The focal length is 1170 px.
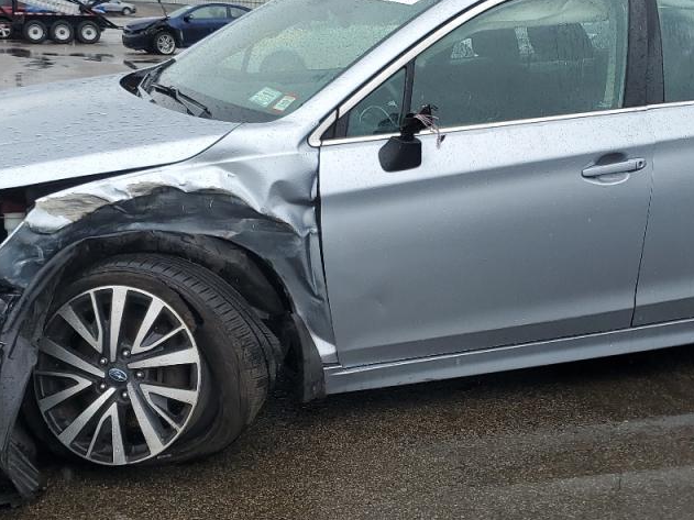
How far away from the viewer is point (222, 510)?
3414 millimetres

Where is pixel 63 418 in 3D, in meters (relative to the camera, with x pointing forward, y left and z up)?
(3.53, 0.85, -0.48)

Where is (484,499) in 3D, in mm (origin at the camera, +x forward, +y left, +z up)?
(3492, -413, -719)

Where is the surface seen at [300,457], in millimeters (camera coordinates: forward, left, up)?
(3784, 149, -641)

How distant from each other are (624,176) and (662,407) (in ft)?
2.90

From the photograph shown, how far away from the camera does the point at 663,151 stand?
160 inches

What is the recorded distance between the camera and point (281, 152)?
3.65 meters

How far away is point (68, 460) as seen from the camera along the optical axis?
3.61 meters

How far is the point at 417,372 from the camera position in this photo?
3892 millimetres

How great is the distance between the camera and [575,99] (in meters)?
4.05

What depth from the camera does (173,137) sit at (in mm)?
3656

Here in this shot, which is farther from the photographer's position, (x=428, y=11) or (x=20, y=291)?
(x=428, y=11)

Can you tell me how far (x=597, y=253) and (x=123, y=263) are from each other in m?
1.62

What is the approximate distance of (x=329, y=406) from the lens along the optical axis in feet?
13.9

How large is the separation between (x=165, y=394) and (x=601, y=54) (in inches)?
76.5

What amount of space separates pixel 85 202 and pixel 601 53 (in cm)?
191

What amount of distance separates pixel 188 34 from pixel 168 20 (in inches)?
32.6

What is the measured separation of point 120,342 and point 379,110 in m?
1.12

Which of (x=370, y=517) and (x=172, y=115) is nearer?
(x=370, y=517)

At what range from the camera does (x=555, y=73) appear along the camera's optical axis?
13.3 feet

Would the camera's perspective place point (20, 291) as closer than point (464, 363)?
Yes
